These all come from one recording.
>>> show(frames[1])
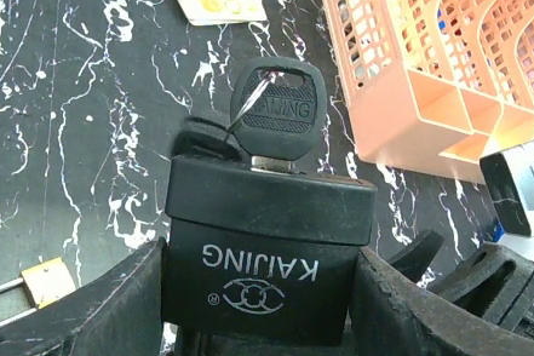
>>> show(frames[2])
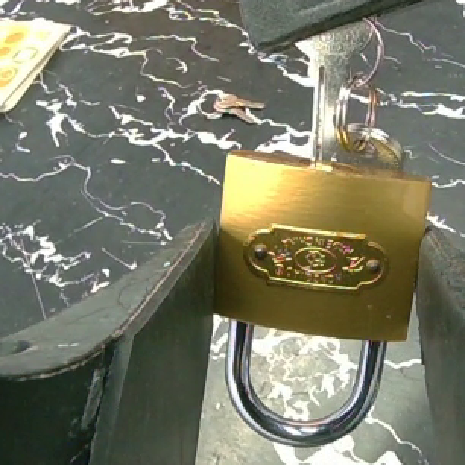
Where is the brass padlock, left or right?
right
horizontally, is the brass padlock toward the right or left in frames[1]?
left
